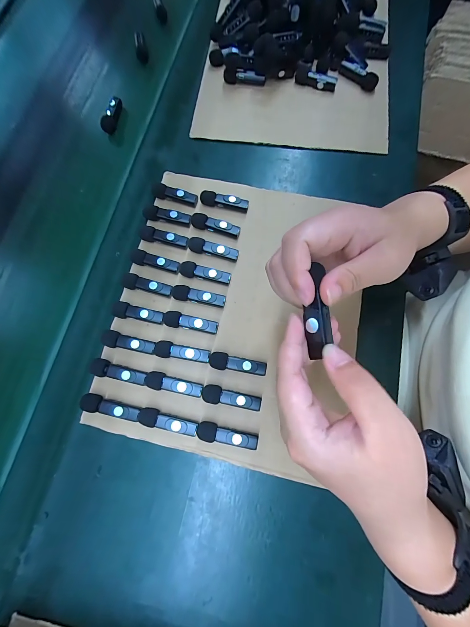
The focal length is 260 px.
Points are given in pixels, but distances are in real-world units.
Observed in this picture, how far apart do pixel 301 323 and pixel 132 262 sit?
0.821 ft

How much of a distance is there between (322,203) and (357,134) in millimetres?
137

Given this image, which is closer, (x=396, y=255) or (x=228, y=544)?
(x=396, y=255)

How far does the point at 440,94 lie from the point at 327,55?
11.47 inches

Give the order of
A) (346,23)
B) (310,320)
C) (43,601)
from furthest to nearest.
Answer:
(346,23)
(43,601)
(310,320)

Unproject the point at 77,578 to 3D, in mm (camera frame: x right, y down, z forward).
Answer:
(-156, 263, 255)

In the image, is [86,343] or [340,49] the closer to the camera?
[86,343]

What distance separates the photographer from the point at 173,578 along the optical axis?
25.6cm

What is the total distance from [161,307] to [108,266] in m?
0.093

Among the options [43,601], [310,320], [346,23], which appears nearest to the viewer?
[310,320]

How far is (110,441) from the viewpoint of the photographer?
287 millimetres

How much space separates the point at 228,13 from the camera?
1.327 feet

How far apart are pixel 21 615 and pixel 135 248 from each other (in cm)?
39.3

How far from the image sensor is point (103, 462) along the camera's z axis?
0.284m

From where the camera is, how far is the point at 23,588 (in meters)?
0.251

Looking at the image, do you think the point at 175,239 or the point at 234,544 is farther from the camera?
the point at 175,239

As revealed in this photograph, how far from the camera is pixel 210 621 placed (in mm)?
246

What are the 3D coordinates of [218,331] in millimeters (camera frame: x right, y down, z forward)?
(-20, 23, 314)

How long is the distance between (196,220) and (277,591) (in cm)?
41.4

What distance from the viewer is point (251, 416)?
290 mm

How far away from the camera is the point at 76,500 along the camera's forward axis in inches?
10.81

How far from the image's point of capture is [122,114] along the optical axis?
419mm

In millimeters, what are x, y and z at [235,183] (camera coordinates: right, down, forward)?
(0, -186, 366)
